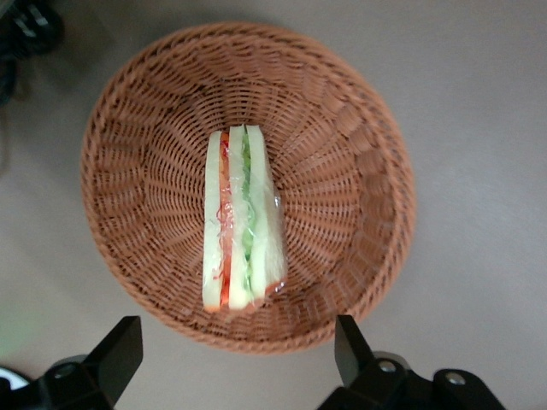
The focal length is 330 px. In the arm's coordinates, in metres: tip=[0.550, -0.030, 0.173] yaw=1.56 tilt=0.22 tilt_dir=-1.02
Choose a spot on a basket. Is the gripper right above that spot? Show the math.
Basket: pixel (208, 79)
Where the gripper would land: (293, 218)
Offset right in the image ≈ -0.075 m
Offset up in the image ≈ 0.125 m
Image right, in the arm's axes = (cos(yaw), sin(yaw)) = (cos(1.56), sin(1.56)) = (0.011, 1.000)
Image up, in the arm's axes = (-sin(yaw), cos(yaw)) = (-1.000, 0.011)
Move = offset right * image right + offset up * image up = -0.075 * (0.011, 1.000) + 0.125 * (-1.000, 0.011) = (-0.126, -0.074) m
New position = tip + move = (0.550, -0.030) + (-0.126, -0.074) = (0.424, -0.104) m
Length of the move = sqrt((-0.126)^2 + (-0.074)^2) = 0.146 m
Lined up (within 0.02 m)? 0.146 >= 0.02, so no
